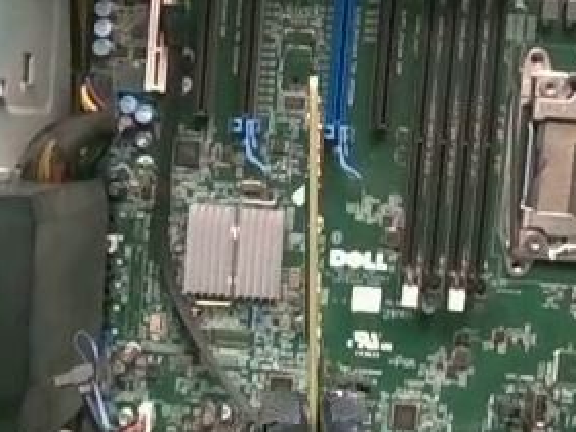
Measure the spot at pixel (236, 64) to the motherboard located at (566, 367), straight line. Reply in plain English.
The spot at pixel (236, 64) and the motherboard located at (566, 367) are 8 inches apart.
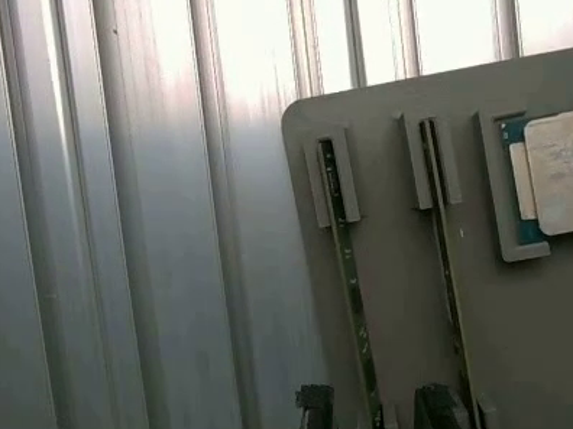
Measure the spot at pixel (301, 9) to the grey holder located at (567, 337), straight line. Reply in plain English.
The spot at pixel (301, 9) and the grey holder located at (567, 337) are 7 inches apart.
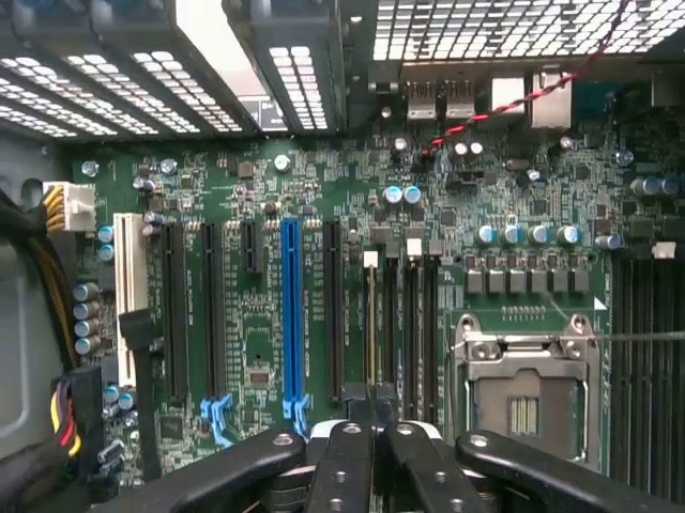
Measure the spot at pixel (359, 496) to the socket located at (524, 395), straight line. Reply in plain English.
The spot at pixel (359, 496) and the socket located at (524, 395) are 7 inches apart.
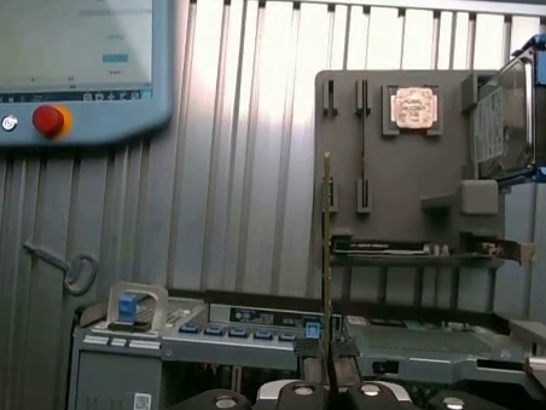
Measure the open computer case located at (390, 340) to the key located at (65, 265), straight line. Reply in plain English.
The open computer case located at (390, 340) and the key located at (65, 265) are 15 inches apart.
